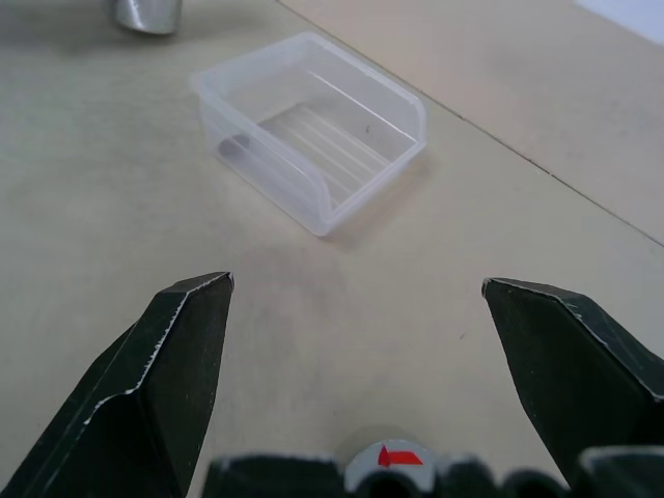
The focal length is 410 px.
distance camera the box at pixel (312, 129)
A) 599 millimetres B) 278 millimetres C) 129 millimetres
B
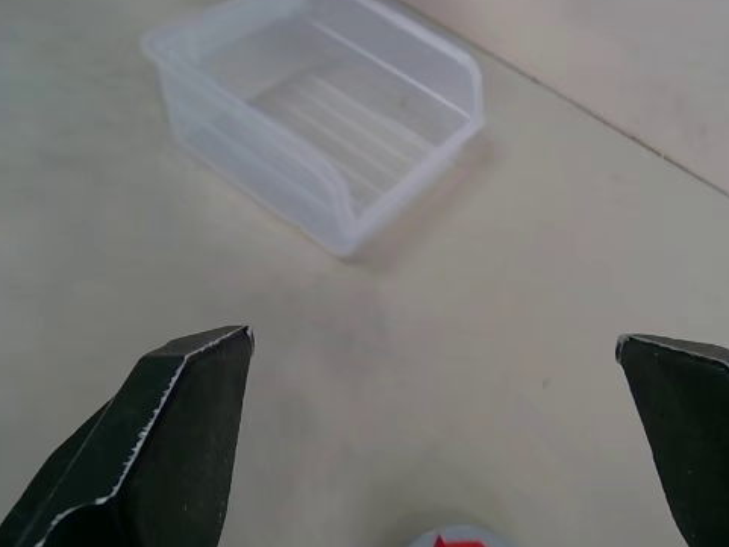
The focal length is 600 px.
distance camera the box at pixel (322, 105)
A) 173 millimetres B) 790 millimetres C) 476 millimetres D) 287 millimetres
D
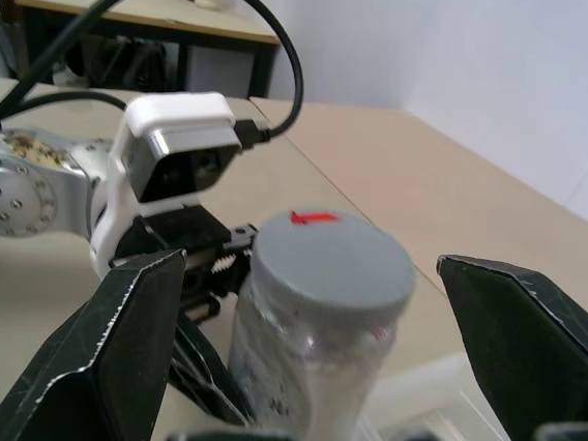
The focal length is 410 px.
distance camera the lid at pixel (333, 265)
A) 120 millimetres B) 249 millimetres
A
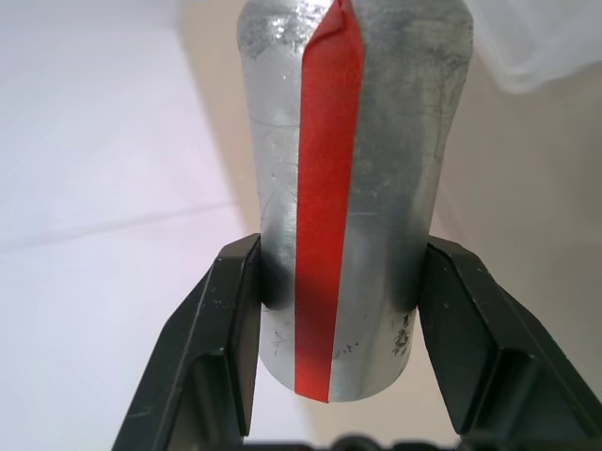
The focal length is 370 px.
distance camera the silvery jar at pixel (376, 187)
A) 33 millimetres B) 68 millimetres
B
